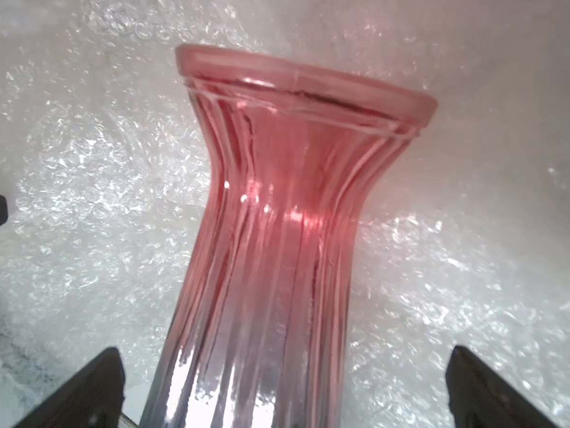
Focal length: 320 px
The along-axis distance from the fingertips to the bubble wrap near (x=545, y=234) works out to 0.053 m.
The lateral and vertical move bringing the gripper in line with the bubble wrap near (x=545, y=234) is 0.114 m right and 0.009 m up.
